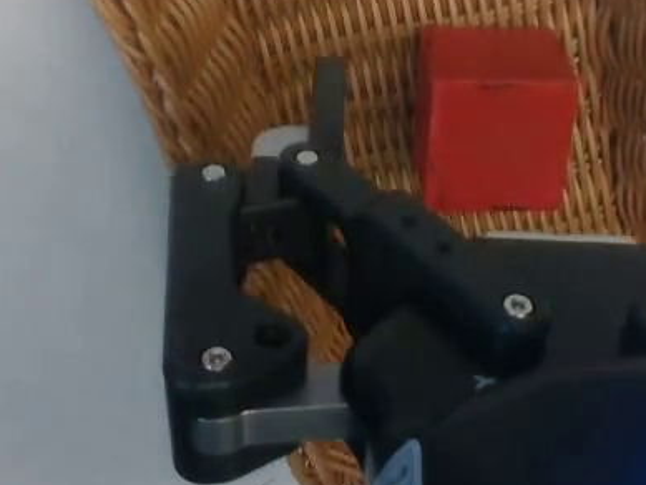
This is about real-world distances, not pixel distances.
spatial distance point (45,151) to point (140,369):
11.9 cm.
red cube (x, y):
(494,117)
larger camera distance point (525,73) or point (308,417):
Point (525,73).
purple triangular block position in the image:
Not found.
